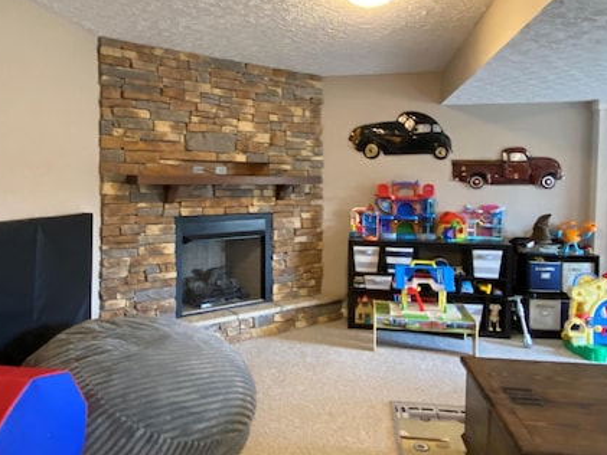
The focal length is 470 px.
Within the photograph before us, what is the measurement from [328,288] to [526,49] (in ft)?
8.54

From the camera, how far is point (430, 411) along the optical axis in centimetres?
265

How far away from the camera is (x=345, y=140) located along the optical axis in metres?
4.19

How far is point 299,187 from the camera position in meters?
4.10

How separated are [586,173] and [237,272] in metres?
3.06

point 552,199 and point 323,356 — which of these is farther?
point 552,199

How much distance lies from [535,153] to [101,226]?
353cm

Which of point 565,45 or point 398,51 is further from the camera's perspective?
point 398,51

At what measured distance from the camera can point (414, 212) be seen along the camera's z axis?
162 inches

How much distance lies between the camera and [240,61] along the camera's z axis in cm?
356

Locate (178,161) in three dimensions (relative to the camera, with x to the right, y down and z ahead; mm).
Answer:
(-930, -488, 3399)

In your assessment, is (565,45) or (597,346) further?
(597,346)

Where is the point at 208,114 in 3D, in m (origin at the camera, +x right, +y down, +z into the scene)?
(-0.73, -0.87, 3.50)

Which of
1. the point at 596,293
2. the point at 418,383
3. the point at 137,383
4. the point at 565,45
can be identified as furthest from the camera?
the point at 596,293

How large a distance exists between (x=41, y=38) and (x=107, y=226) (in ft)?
3.98

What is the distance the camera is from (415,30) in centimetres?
290

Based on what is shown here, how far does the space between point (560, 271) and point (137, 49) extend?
11.8 ft

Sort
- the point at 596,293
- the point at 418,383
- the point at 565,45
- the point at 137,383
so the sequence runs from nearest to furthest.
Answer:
the point at 137,383 → the point at 565,45 → the point at 418,383 → the point at 596,293

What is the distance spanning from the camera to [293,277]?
162 inches

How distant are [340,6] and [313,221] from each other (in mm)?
2073

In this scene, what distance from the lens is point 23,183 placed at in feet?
7.86

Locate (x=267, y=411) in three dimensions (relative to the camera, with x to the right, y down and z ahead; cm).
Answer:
(-20, 99, 260)

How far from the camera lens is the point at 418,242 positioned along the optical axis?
12.7 ft
